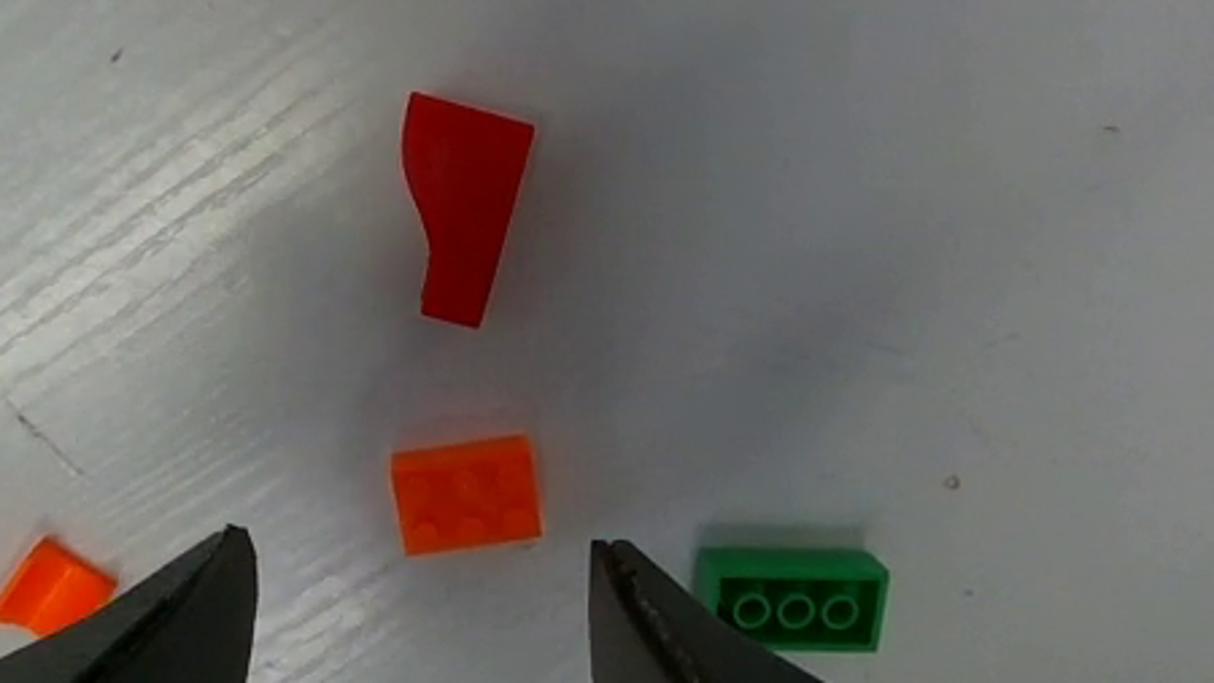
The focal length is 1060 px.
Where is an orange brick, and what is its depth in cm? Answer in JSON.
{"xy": [465, 498], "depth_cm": 18.0}
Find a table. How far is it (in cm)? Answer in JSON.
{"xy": [948, 47], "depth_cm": 16.8}
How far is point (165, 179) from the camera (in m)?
0.170
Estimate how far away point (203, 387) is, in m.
0.180
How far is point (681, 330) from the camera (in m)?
0.180
